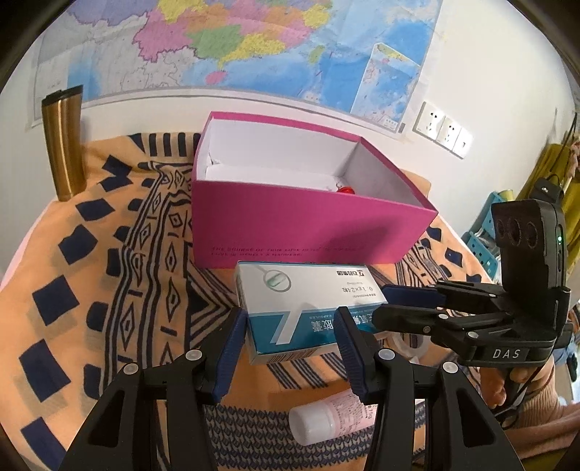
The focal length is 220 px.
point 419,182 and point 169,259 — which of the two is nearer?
point 169,259

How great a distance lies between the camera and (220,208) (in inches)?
6.91

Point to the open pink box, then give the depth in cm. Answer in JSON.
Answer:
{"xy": [308, 232], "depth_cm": 22.2}

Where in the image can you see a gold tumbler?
(65, 145)

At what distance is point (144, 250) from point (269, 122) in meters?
0.284

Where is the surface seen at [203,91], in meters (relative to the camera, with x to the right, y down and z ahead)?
(-0.159, -0.296, 0.302)

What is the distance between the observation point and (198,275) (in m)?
0.218

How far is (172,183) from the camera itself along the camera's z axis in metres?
0.315

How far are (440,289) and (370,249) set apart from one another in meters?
0.120

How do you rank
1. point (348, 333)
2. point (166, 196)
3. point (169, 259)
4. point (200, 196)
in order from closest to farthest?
point (348, 333) < point (200, 196) < point (169, 259) < point (166, 196)

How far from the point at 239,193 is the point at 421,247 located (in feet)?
1.100

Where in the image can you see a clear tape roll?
(409, 342)

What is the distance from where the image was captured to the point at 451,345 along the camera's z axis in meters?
0.099

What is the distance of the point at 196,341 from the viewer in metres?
0.170

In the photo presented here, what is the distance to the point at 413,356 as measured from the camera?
0.652 ft

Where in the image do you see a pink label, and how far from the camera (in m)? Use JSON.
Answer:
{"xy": [356, 413], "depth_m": 0.131}

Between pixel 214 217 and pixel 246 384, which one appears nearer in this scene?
pixel 246 384

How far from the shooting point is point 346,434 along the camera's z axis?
0.127m

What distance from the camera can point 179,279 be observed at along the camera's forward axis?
19.1 centimetres

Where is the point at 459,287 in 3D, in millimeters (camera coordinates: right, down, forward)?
(157, 31, 164)

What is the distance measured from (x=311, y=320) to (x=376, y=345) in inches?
2.08
